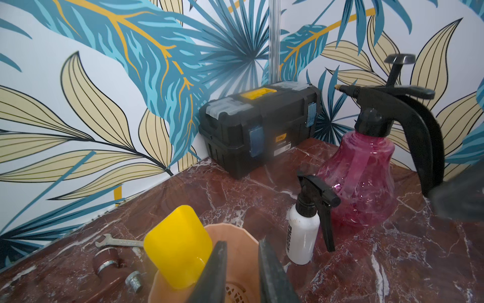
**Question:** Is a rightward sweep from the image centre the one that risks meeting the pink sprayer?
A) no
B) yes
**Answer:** B

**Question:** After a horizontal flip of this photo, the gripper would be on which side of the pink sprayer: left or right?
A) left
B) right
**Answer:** B

